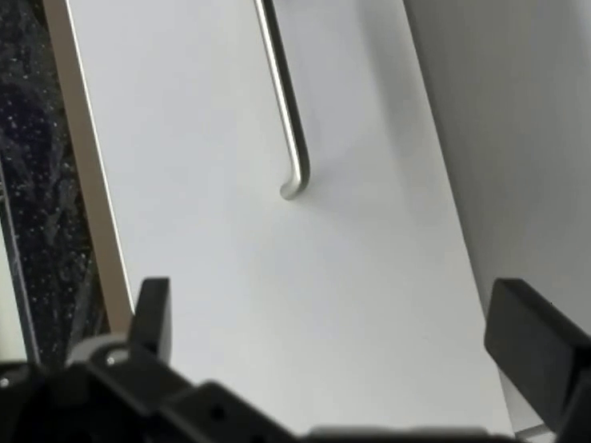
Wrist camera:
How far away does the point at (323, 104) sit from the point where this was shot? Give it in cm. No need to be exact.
about 27 cm
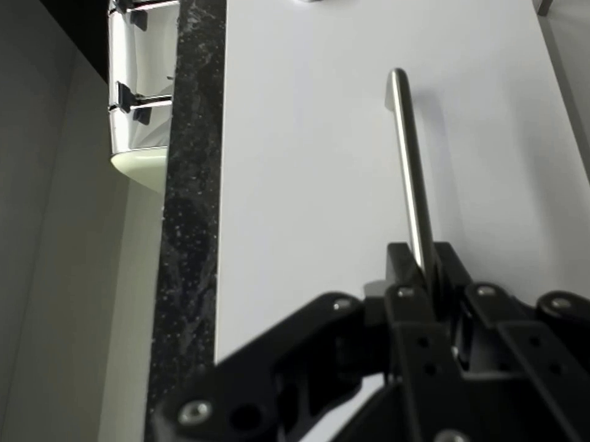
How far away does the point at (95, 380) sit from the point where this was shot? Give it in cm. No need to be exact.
about 83 cm
